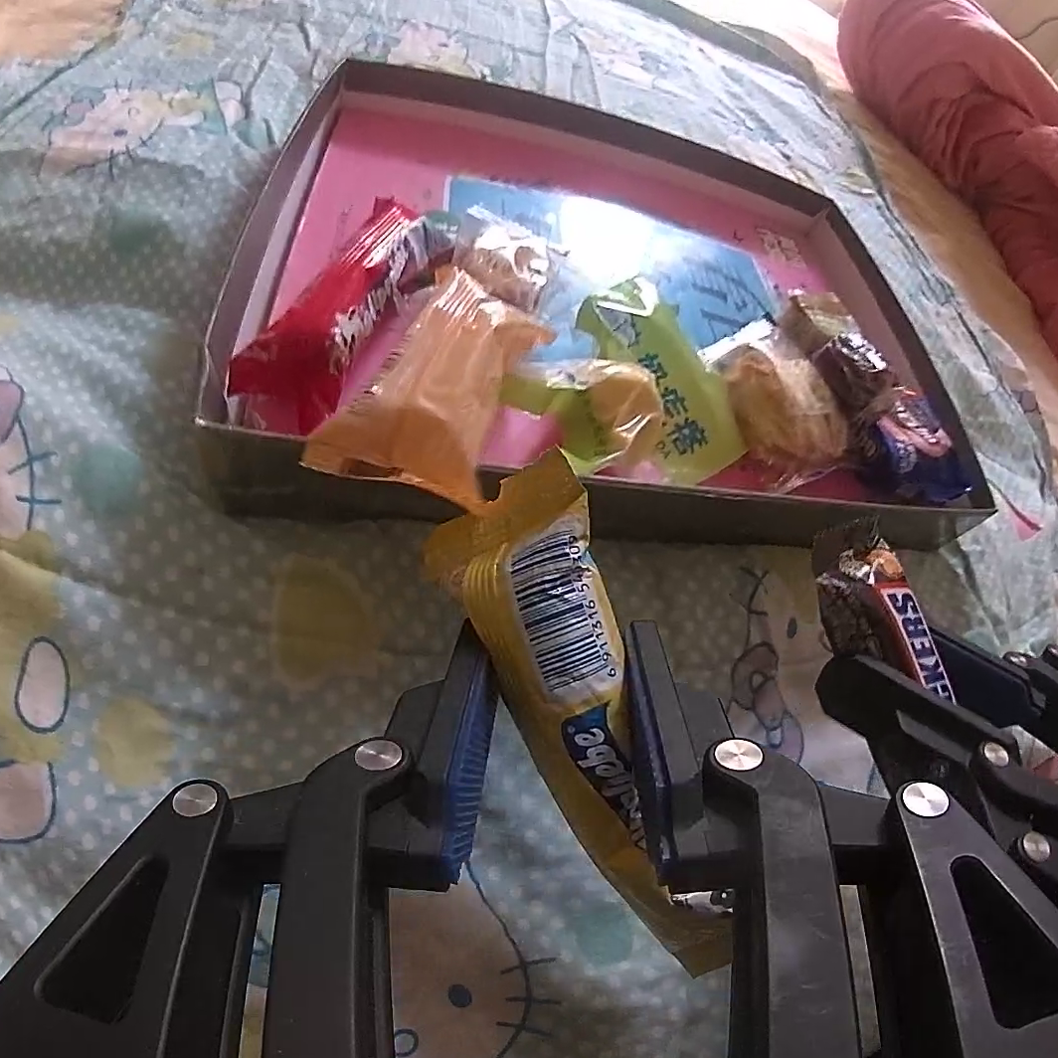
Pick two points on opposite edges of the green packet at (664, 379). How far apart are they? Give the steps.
Actual size ≈ 7.5 cm
Edge pixels: (610, 288), (719, 471)
Apparent size = √((719 - 610)² + (471 - 288)²) = 213 px
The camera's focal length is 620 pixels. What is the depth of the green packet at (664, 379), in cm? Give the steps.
Depth = focal length × actual size / apparent size = 620 × 7.5 / 213 = 21.8 cm
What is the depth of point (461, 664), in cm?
10.3
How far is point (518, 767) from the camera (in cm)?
14.1
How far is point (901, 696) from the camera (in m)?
0.121
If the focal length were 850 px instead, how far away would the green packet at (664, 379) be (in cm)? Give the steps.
Depth = focal length × actual size / apparent size = 850 × 7.5 / 213 = 29.9 cm
